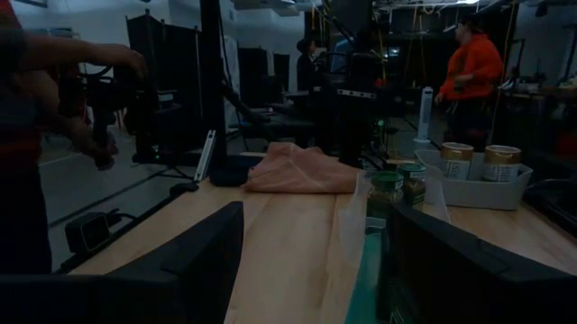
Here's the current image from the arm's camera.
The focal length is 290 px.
Estimate the distance that separates the spot at pixel 141,27 and the spot at pixel 235,37. (Unit: m) Answer in JSON.
Answer:
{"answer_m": 2.23}
Give me the range from the camera to the spot at pixel 442,40. (Unit: m) Answer in JSON.
Answer:
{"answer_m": 4.96}
Distance of the spot at pixel 235,37 from the lens? (Unit: m) Answer in JSON.
Answer:
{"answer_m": 5.09}
What distance is the spot at pixel 265,118 from the camera at? (Unit: m) Answer in JSON.
Answer:
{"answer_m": 1.26}
